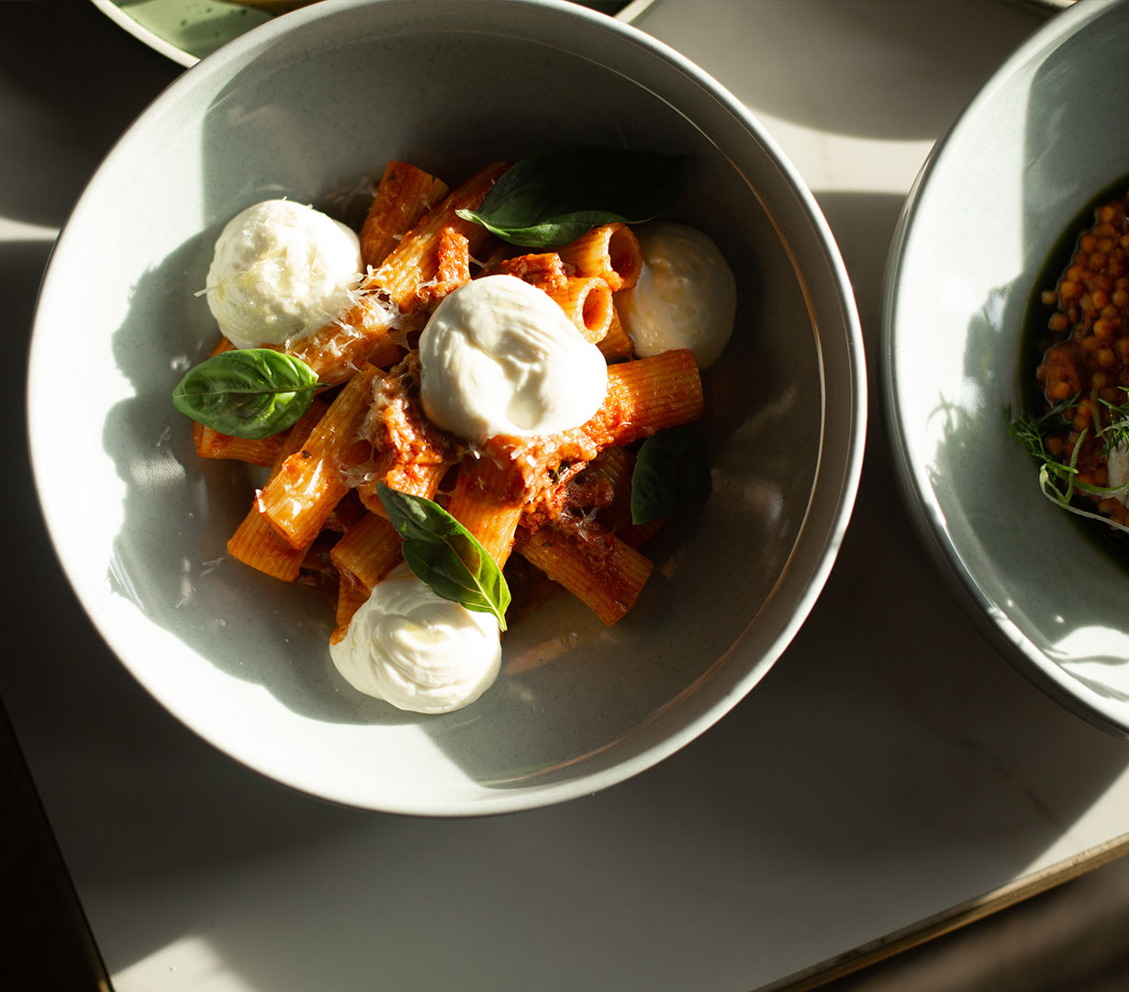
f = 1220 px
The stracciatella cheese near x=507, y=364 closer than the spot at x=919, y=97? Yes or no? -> Yes.
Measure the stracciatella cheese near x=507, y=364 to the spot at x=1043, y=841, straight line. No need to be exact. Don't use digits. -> Twenty-three centimetres.
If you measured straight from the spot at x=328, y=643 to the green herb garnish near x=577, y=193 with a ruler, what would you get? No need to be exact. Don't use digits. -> Fourteen centimetres.
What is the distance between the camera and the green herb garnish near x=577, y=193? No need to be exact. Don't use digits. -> Thirty-three centimetres.
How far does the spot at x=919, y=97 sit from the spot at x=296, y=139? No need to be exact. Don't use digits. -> Twenty centimetres.
